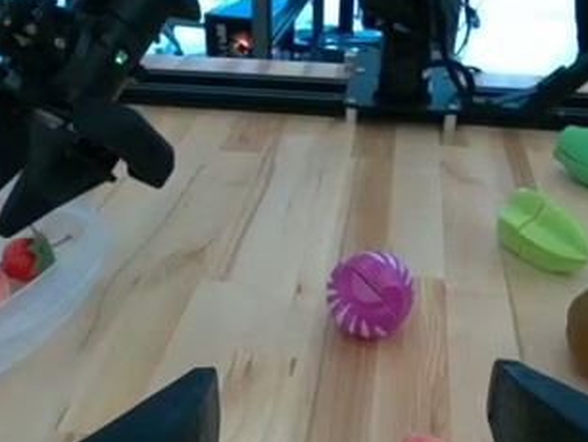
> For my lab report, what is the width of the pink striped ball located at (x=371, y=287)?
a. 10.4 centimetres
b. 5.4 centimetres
b
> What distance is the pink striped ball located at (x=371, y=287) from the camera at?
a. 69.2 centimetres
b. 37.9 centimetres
b
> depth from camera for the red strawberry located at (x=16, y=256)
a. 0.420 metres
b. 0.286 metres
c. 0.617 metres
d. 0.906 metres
a
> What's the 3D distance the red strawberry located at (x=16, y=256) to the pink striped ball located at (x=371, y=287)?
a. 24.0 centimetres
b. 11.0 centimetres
a
